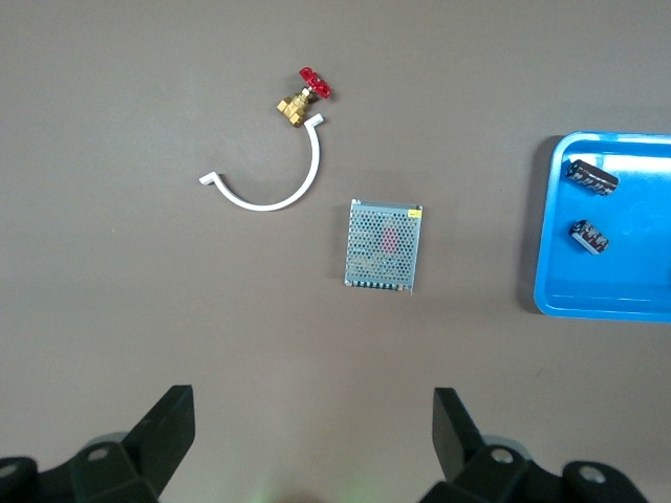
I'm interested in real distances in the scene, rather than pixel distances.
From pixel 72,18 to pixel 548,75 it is 68 centimeters.
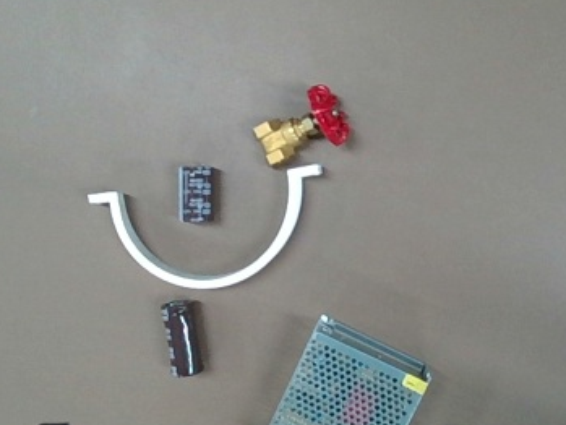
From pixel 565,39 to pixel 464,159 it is 13 centimeters.
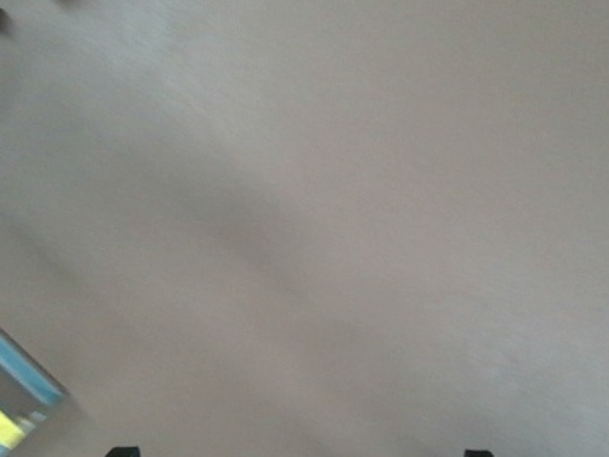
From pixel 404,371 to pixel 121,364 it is 15 centimeters.
